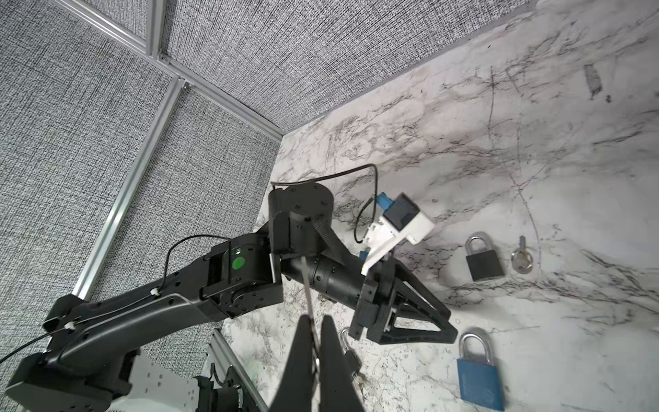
Input: Pick the farther one: pixel [515, 333] or pixel [481, 47]. Tell me briefly.
Output: Pixel [481, 47], by depth.
Input: Report the depth value at pixel [388, 181]. Tell me briefly.
Output: Approximately 43.6 centimeters.
Input: What's the distance from my viewpoint to pixel [113, 225]? Tell me briefly.
Output: The depth is 64.9 centimeters.
Input: Which lies at a shorter distance from the camera: pixel [269, 87] or pixel [313, 221]? Tell me briefly.
Output: Pixel [313, 221] is closer to the camera.
Input: Depth to pixel [528, 144], please. Tell me briefly.
Output: About 28.4 centimeters from the camera.
